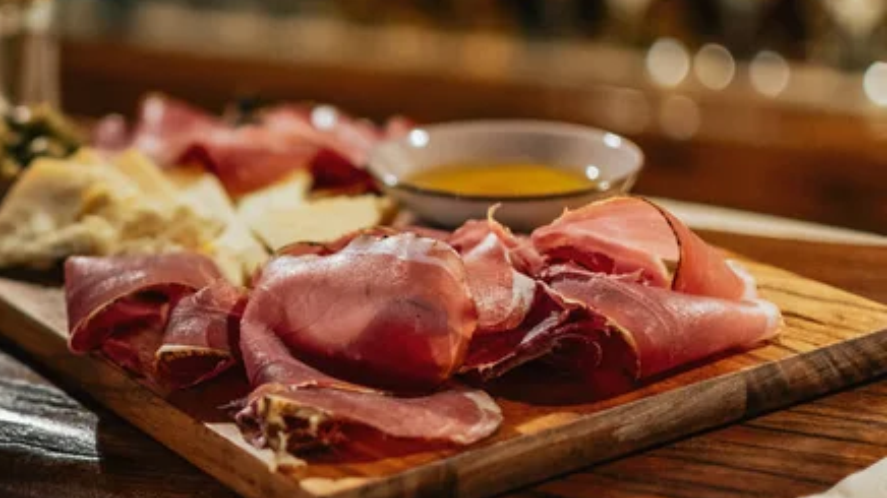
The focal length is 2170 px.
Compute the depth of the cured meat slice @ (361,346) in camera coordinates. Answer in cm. 72.5 cm
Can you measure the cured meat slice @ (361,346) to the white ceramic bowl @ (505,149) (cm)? 23.0 cm
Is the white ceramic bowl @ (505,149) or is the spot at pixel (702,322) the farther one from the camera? The white ceramic bowl @ (505,149)
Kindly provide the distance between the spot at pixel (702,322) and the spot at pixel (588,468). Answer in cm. 6.9 cm
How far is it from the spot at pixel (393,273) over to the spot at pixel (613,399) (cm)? 8.5 cm
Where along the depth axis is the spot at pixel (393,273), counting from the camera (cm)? 73.5 cm
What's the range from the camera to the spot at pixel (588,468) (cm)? 72.3 cm
